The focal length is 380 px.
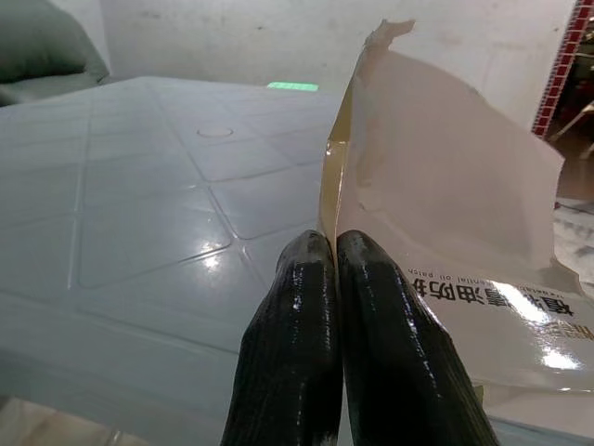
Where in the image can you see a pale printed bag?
(454, 204)

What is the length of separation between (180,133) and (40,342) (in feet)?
1.23

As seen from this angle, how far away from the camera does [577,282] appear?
6.54 inches

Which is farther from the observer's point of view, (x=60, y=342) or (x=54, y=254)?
(x=54, y=254)

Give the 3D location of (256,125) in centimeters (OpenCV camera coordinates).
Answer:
(-5.9, -14.2, 55.9)

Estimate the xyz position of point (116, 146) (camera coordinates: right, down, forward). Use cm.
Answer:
(-21.7, -9.1, 45.2)

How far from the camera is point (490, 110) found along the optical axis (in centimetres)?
18.4

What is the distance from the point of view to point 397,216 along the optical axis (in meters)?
0.15

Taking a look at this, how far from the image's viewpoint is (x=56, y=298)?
210 millimetres

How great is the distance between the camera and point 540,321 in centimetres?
13.4

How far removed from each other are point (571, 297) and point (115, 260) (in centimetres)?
24.6

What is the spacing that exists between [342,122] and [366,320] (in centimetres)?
6.6

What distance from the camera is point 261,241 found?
271mm

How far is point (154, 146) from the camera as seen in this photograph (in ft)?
1.49

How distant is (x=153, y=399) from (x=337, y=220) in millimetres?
122

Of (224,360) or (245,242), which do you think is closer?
(224,360)

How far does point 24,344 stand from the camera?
0.599ft

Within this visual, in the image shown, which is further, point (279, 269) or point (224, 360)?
point (224, 360)
